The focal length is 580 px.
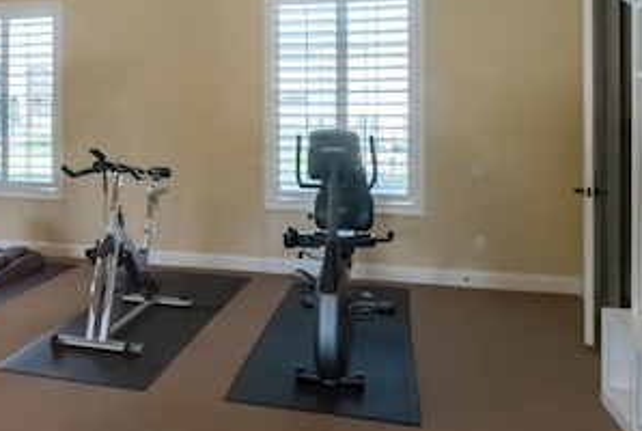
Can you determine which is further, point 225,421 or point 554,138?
point 554,138

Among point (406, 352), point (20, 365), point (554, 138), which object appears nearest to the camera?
point (20, 365)

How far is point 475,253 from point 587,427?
204 centimetres

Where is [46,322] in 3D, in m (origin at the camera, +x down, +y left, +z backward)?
(0.68, 1.78, -3.59)

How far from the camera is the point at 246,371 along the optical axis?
3.10 m

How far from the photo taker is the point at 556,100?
4.54 m

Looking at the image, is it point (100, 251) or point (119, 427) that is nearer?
point (119, 427)

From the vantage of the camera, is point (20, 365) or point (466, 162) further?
point (466, 162)

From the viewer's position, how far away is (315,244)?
3.54 meters

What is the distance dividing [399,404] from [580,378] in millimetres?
1016

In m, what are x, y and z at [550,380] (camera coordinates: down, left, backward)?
(0.78, -1.08, -3.28)

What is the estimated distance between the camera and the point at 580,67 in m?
4.48

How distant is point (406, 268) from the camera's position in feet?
15.9

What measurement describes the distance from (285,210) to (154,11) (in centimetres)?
205

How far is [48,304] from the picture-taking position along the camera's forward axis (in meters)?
3.90

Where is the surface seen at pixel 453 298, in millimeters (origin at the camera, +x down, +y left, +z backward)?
(551, -882, -4513)

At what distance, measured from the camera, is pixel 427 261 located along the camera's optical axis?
15.8 feet

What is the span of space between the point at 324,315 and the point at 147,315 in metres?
1.44

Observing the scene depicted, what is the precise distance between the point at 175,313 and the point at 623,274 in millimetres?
2800

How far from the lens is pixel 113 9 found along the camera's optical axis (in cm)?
469

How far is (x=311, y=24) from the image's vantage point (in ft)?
15.1

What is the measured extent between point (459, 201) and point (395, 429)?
2.39m

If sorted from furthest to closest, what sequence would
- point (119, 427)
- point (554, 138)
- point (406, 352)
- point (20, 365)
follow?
point (554, 138)
point (406, 352)
point (20, 365)
point (119, 427)
